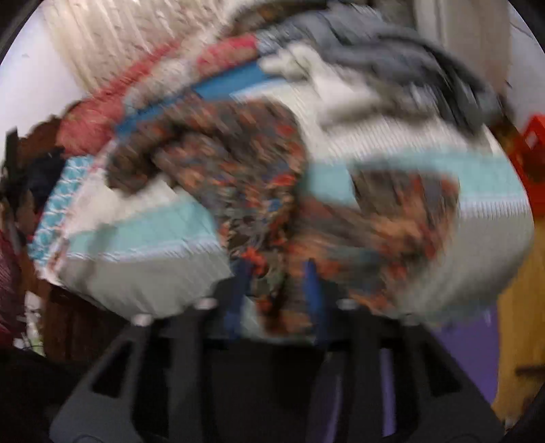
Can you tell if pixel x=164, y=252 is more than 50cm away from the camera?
no
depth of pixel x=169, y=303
23.2cm
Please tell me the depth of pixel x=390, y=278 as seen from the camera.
16.5cm
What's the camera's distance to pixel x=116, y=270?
28.7cm
